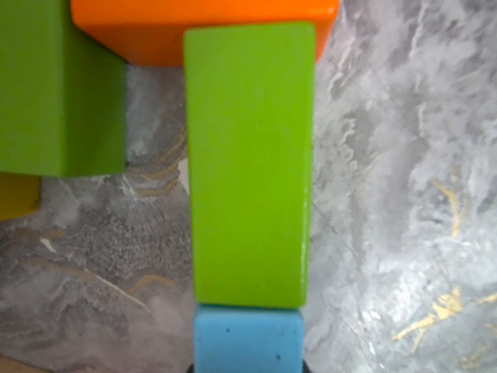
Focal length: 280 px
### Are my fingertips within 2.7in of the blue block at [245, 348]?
yep

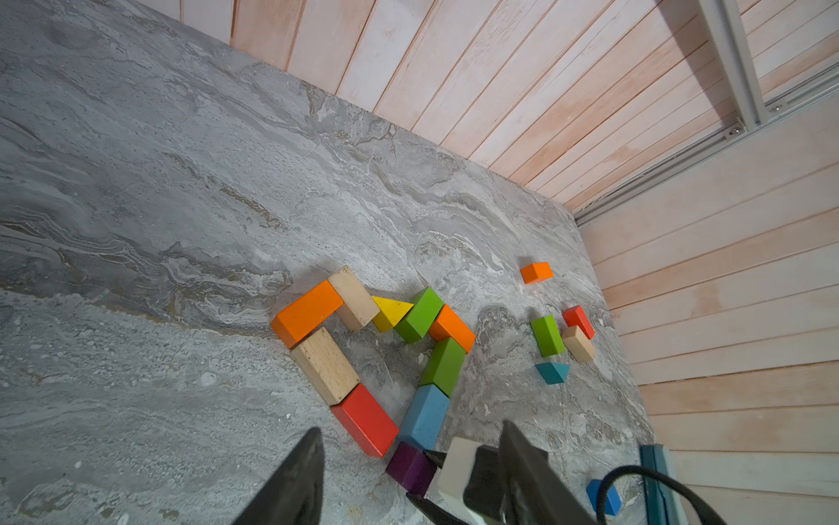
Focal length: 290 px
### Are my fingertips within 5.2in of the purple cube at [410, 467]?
nope

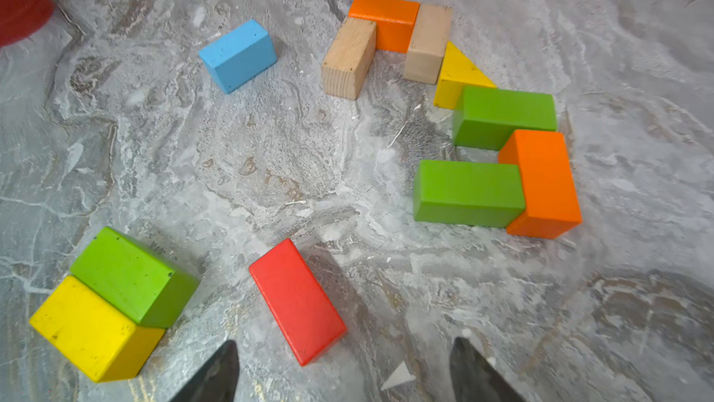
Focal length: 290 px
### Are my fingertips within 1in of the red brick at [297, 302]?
nope

